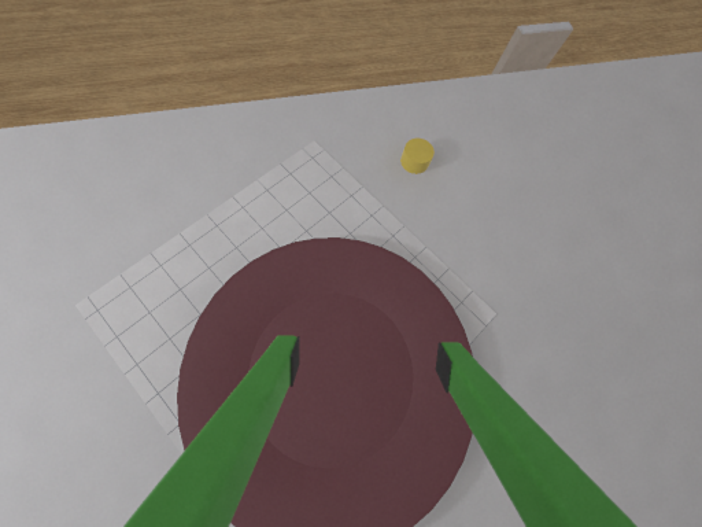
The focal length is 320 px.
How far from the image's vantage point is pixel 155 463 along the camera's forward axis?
27.2cm

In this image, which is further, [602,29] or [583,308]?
[602,29]

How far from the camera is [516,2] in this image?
58.68 inches

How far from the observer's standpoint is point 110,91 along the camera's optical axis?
1.144m

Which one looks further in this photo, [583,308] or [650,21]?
[650,21]

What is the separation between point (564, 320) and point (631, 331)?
7.4 centimetres

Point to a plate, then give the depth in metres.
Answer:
[348, 390], 0.298 metres

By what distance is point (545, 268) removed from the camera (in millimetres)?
362

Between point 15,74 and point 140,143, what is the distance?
132.2 centimetres

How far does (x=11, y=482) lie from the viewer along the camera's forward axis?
26.0 centimetres

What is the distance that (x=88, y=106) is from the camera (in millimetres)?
1116

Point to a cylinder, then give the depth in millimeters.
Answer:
[417,155], 373 millimeters

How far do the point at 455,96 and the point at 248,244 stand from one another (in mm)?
340

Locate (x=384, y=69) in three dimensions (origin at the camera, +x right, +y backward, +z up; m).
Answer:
(0.135, -1.284, 0.777)

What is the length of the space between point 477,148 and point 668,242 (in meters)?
0.252

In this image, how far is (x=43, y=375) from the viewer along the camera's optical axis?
28.7 centimetres

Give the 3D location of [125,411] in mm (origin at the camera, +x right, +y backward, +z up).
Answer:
(-199, -283, -130)

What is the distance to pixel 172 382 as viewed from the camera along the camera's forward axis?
293 millimetres

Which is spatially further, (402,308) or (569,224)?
(569,224)
